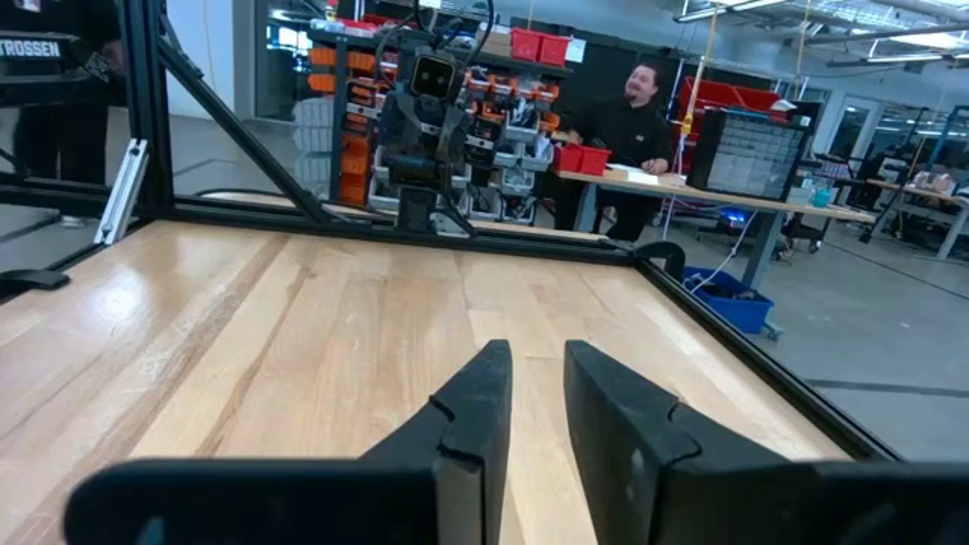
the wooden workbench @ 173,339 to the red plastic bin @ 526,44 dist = 200 cm.
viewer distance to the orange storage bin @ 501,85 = 214 cm.
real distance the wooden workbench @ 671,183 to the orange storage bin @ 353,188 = 159 cm.
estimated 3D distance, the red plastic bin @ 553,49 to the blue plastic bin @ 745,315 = 174 cm.
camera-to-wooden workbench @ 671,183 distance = 242 cm.
